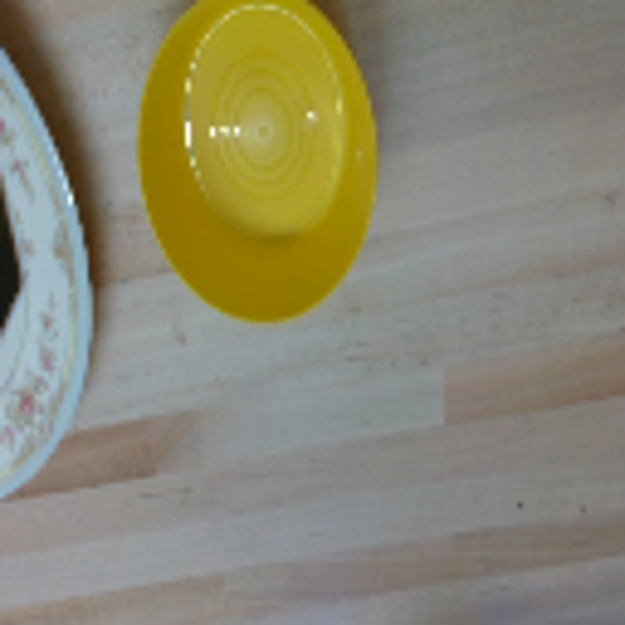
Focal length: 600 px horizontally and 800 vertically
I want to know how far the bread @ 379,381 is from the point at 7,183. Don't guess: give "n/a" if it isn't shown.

n/a

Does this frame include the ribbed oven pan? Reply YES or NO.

NO

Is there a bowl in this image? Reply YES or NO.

YES

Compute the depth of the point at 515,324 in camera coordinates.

36.8 centimetres

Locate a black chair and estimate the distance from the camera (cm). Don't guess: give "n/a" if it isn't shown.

n/a

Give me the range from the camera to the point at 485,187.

33.6 centimetres

